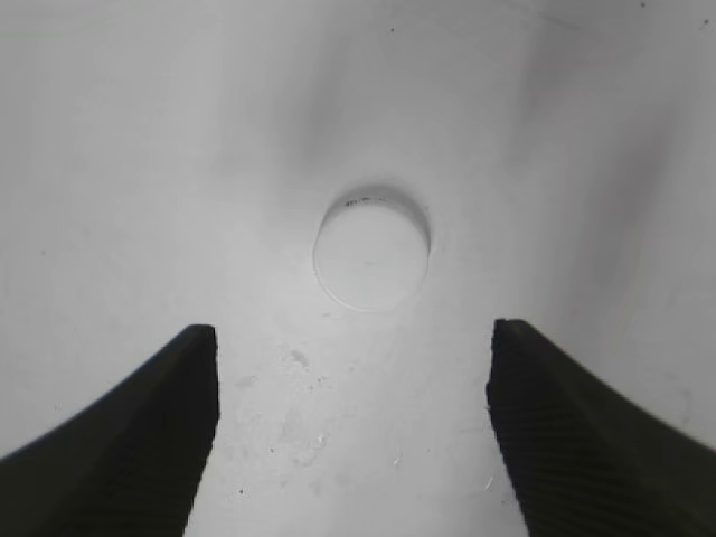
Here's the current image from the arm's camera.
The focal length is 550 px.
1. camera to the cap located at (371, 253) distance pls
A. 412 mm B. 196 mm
B.
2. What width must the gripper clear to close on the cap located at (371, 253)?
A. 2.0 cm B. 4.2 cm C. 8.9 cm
B.
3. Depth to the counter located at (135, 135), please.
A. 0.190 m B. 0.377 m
A.
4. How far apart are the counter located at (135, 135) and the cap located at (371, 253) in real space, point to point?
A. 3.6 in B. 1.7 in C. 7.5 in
A.
